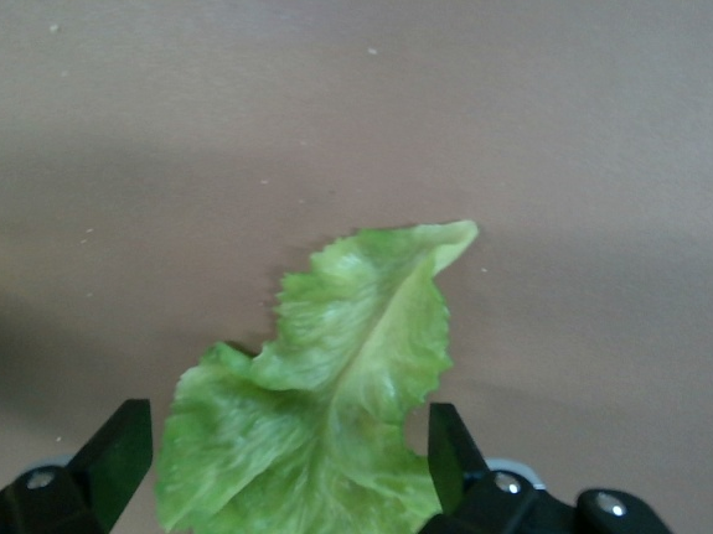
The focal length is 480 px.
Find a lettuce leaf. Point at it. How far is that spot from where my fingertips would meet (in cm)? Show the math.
Where the fingertips would meet: pixel (293, 413), depth ~ 16.4 cm
Lettuce leaf: pixel (285, 437), depth ~ 17.4 cm
Forward = object depth - fingertip depth = 17.4 - 16.4 = 1.0 cm
Right of the fingertips ~ -0.4 cm
Down from the fingertips ~ 1.3 cm
Total distance = sqrt(forward**2 + right**2 + down**2) = sqrt(1.0**2 + (-0.4)**2 + 1.3**2) = 1.7 cm
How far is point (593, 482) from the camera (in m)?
0.178
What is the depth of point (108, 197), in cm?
17.9
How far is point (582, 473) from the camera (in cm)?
17.8
